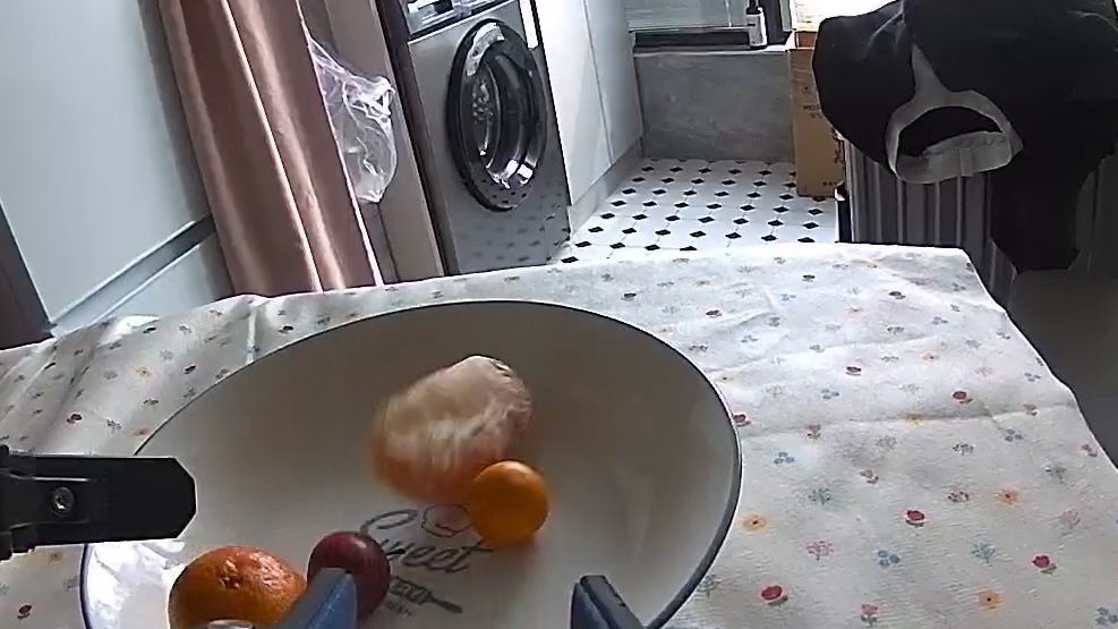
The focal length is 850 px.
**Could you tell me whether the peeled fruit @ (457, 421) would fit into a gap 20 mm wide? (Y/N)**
N

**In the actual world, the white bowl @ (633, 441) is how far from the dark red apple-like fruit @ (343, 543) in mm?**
98 mm

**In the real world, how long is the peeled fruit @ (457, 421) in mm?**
58 mm

